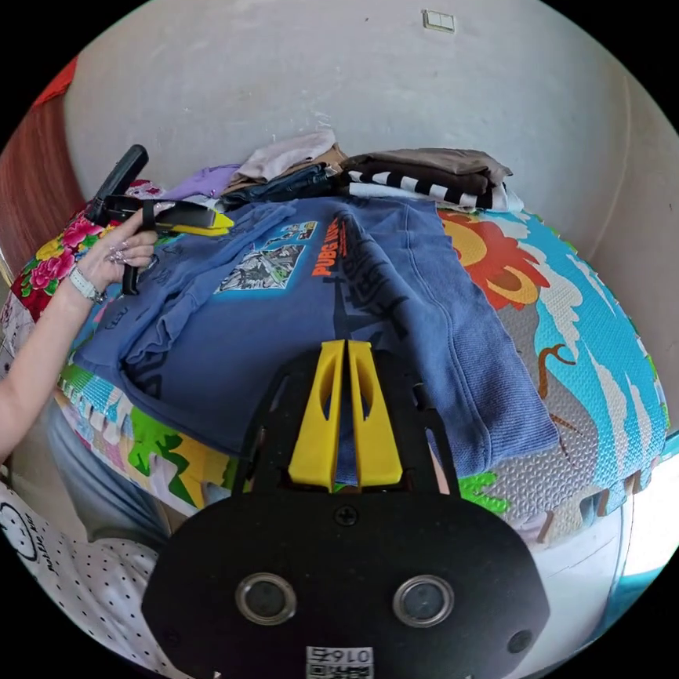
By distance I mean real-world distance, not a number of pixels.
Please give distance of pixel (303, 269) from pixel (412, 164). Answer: ~36.0 centimeters
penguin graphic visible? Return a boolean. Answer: false
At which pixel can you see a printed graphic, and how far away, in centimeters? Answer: (267, 269), 28.1 centimeters
